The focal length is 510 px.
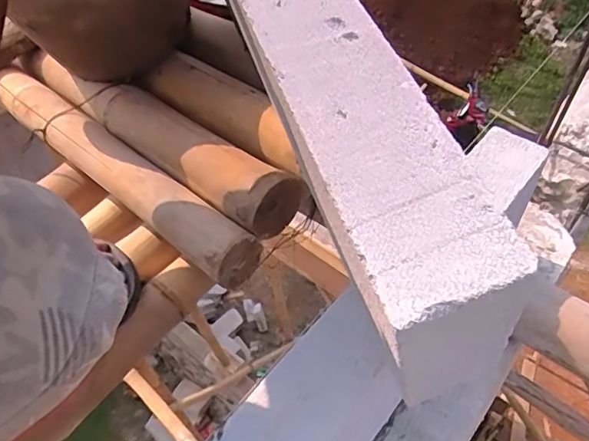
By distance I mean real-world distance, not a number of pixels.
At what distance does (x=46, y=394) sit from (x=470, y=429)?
0.504 m

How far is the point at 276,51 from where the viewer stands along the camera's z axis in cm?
33.3

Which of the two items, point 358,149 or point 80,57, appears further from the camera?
point 80,57

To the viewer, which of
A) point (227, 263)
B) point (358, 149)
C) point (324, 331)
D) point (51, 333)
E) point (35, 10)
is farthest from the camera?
point (35, 10)

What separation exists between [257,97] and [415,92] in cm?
33.3

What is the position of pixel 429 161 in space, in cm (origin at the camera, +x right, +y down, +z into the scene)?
(7.2, -3.2, 26.8)

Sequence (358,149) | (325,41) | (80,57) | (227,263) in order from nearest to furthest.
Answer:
(358,149) < (325,41) < (227,263) < (80,57)

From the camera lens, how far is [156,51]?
0.655 meters

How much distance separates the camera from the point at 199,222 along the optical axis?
519 mm

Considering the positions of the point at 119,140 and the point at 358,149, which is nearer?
the point at 358,149

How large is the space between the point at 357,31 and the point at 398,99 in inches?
2.60

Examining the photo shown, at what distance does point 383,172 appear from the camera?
0.271m

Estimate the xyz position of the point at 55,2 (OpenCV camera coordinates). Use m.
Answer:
(-0.251, -0.230, 0.544)

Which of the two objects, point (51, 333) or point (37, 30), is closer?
point (51, 333)

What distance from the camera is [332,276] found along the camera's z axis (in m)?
1.423

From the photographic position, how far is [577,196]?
2.845ft

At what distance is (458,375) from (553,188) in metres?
0.455

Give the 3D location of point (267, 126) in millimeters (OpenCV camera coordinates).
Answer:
(-30, -107, 580)

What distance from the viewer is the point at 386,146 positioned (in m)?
0.278

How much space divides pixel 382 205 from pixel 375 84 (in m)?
0.085

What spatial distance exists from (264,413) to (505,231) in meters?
0.265

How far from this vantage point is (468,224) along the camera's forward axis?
0.245 metres

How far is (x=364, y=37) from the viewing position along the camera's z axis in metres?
0.326
